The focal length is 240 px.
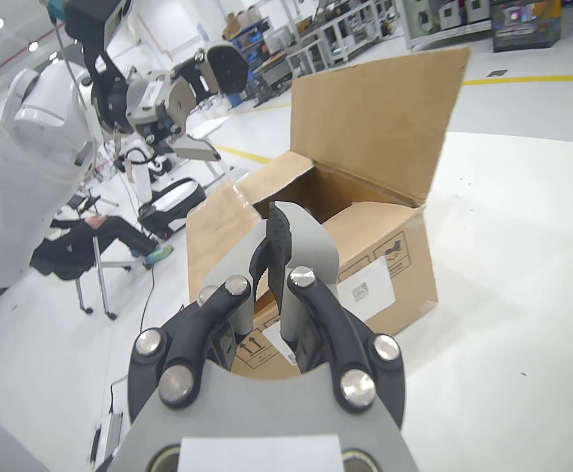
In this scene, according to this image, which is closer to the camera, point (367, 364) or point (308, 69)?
point (367, 364)

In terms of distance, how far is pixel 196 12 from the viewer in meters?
4.500

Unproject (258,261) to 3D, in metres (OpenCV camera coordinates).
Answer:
(-0.013, 0.011, 0.104)

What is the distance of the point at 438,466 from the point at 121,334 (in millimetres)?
1883

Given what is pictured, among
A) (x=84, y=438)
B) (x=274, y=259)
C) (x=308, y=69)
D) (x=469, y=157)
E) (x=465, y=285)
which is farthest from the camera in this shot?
(x=308, y=69)

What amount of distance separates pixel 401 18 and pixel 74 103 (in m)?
3.909

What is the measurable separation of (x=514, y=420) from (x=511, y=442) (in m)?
0.018

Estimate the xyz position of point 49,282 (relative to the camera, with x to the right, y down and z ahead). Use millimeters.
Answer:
(-3149, 634, 2921)

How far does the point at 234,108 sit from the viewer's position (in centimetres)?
597.2

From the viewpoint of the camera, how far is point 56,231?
160.1cm

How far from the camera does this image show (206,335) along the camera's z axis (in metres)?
0.070

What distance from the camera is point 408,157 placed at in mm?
213

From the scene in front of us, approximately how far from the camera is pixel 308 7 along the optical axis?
4432 mm

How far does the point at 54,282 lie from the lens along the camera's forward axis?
9.278 ft

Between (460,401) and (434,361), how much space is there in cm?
4.1

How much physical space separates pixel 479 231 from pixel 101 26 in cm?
49.2

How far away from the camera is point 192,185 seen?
2.223 meters

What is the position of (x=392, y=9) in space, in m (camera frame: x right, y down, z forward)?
(2.151, -4.564, 4.438)

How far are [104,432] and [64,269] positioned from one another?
3.762 feet

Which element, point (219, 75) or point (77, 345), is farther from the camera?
point (77, 345)

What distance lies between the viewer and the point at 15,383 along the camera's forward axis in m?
1.675

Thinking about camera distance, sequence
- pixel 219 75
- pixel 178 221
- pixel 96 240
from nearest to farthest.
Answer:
pixel 219 75
pixel 96 240
pixel 178 221

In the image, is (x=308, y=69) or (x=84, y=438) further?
(x=308, y=69)
